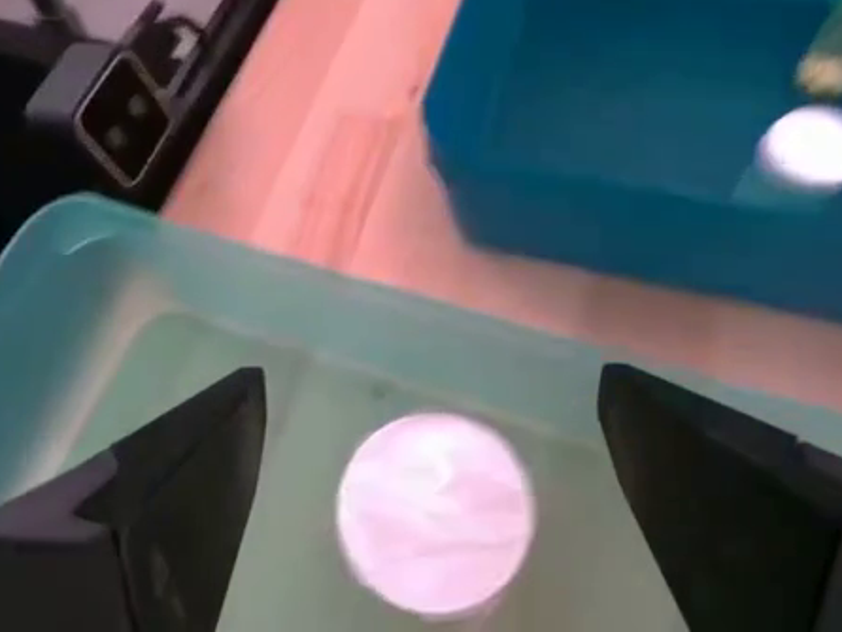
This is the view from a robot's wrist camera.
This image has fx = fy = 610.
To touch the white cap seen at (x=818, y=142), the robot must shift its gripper twelve centimetres to the right, three centimetres up and nine centimetres forward.
